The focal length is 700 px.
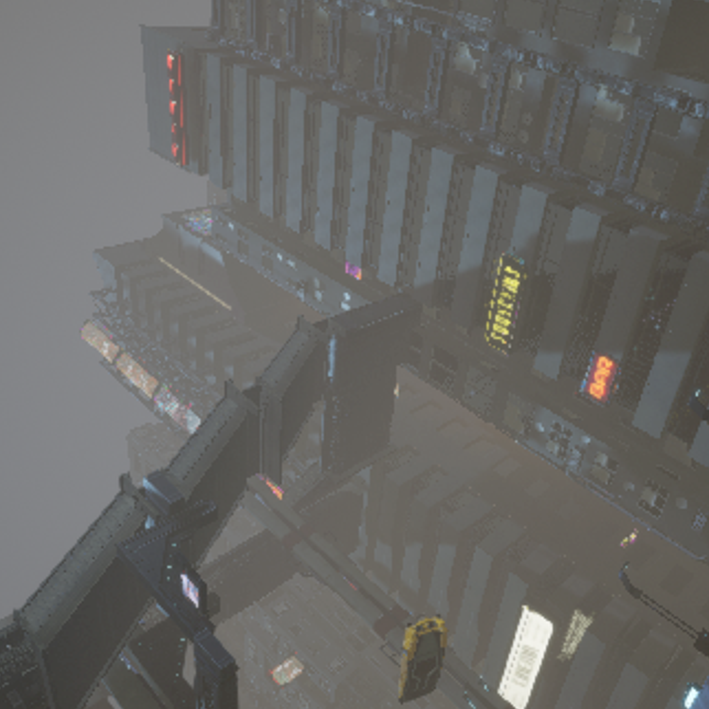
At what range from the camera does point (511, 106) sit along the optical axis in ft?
118

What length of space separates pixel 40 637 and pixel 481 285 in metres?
25.0

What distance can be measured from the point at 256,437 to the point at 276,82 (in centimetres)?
2296

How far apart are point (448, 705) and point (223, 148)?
53367mm

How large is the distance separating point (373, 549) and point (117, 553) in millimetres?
35833

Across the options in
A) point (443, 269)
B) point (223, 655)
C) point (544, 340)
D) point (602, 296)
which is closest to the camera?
point (223, 655)

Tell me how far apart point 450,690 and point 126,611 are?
2025 cm

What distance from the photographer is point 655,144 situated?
30.5m

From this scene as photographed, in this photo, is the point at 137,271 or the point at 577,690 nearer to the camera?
the point at 577,690

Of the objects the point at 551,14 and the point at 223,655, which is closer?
the point at 223,655

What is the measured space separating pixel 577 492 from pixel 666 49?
1318 inches

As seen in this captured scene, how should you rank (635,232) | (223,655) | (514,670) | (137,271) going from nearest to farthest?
(223,655) → (635,232) → (514,670) → (137,271)

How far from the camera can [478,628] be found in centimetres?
5025

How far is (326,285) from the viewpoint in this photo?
164 ft

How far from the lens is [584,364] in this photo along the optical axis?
34.0 m

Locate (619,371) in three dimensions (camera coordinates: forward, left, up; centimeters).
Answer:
(3222, -1279, -78)

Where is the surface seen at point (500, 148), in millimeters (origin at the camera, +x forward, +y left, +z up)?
(35552, -7672, 10618)

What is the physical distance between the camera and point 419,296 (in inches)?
1618

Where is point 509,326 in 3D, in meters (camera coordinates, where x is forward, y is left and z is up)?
(36.28, -8.31, 1.47)

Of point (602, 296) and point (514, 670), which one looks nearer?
point (602, 296)

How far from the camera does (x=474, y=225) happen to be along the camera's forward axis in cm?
3627

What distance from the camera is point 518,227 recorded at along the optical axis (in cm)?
3415

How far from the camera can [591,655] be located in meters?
42.3
